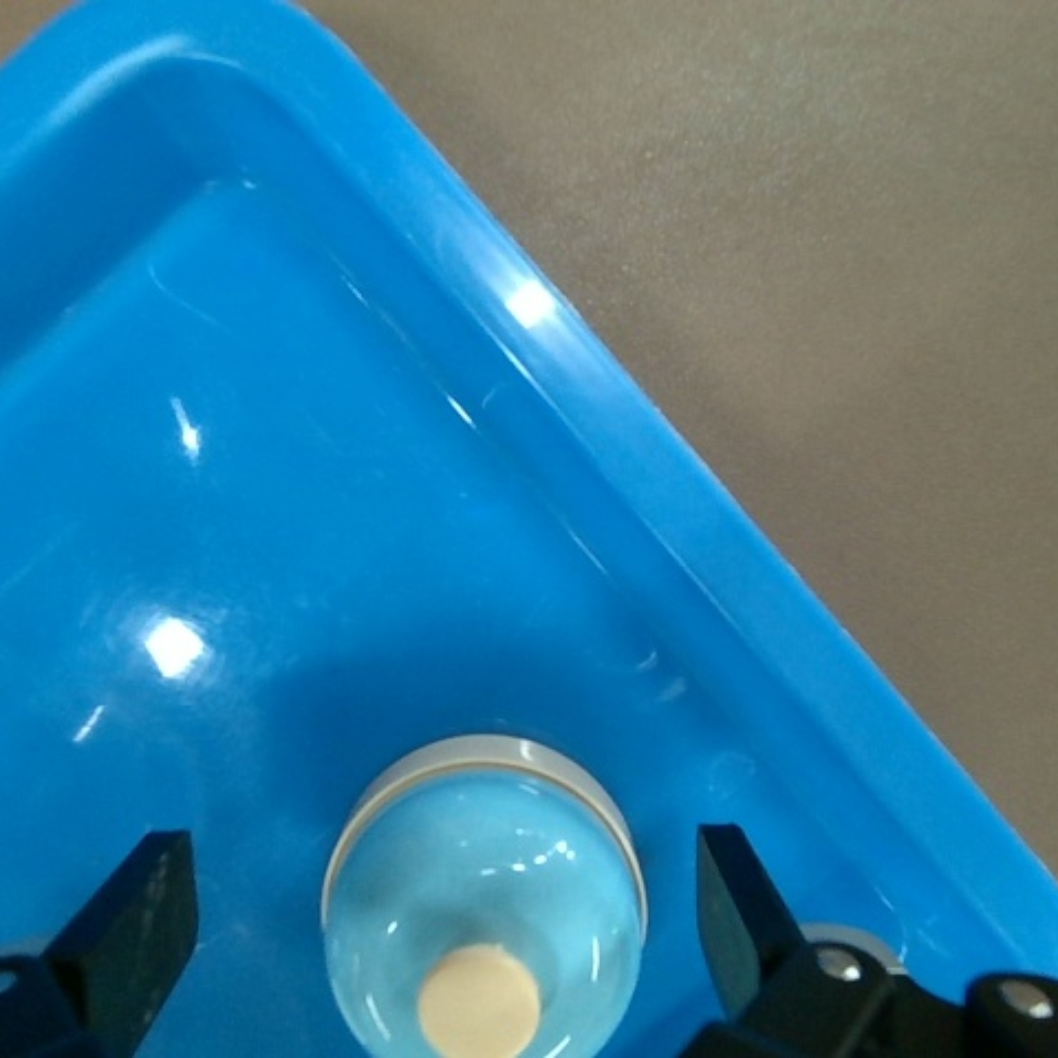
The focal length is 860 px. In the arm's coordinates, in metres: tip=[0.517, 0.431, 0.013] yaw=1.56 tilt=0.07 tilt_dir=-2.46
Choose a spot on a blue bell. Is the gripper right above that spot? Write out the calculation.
Blue bell: pixel (486, 895)
Where the gripper would land: (446, 843)
Error right in the image ≈ 0.008 m
Error up in the image ≈ -0.001 m
Image right, in the arm's axes = (cos(yaw), sin(yaw)) = (cos(1.56), sin(1.56)) = (0.011, 1.000)
Image up, in the arm's axes = (-sin(yaw), cos(yaw)) = (-1.000, 0.011)
Move = error right × image right + error up × image up = 0.008 × (0.011, 1.000) + (-0.001) × (-1.000, 0.011) = (0.001, 0.008) m
New position = tip + move = (0.517, 0.431) + (0.001, 0.008) = (0.518, 0.439) m
Length of the move = √(0.001² + 0.008²) = 0.008 m
Lined up (within 0.02 m)? 0.008 < 0.02, so yes
